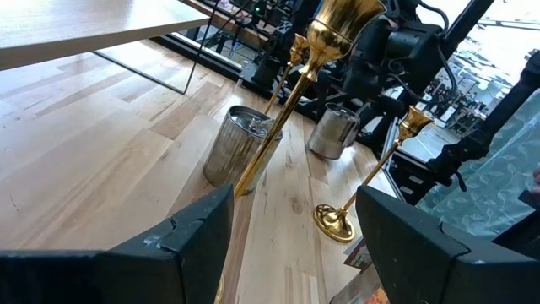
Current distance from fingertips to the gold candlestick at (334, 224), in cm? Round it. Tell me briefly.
Looks like 31 cm.
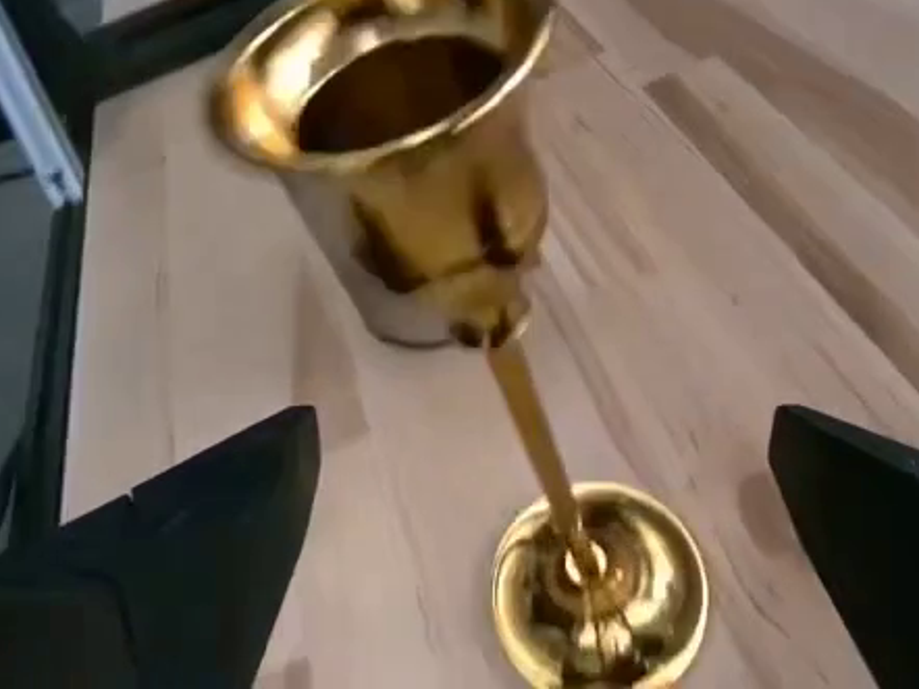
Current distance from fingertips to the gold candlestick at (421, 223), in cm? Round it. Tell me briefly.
Looks like 6 cm.
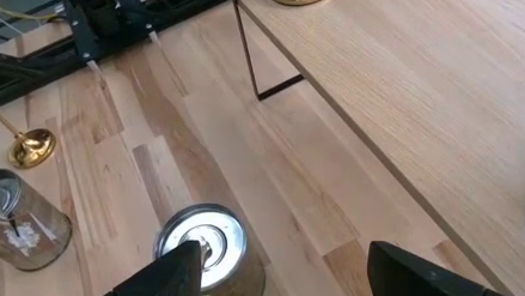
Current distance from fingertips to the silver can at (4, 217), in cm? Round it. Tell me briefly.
Looks like 35 cm.
